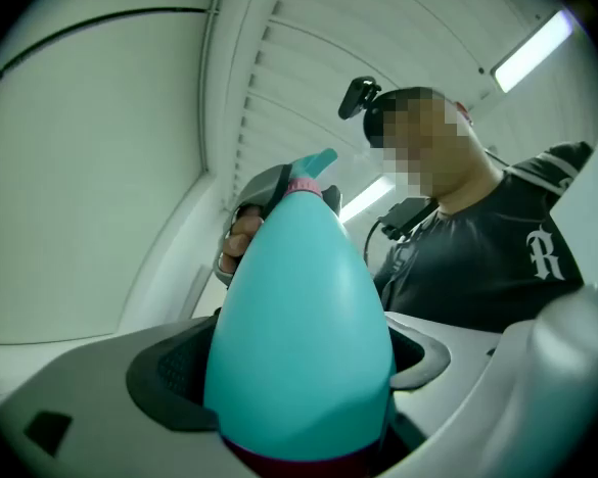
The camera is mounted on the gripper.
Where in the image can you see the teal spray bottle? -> (299, 315)
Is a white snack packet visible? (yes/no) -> no
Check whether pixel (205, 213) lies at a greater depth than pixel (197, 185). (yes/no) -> yes
